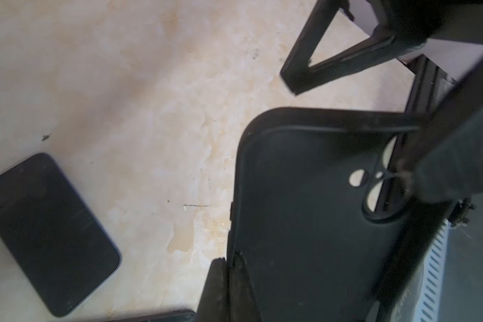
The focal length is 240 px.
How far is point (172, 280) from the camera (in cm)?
26.2
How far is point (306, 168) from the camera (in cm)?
8.4
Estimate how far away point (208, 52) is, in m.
0.390
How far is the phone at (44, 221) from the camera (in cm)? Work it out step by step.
True size ≈ 14.6 cm
Endpoints: (9, 169), (91, 292)
Size in pixels = √((91 - 9)² + (292 - 169)²) = 148 px
Depth = focal length · true size / size in pixels = 240 · 14.6 / 148 = 23.7 cm
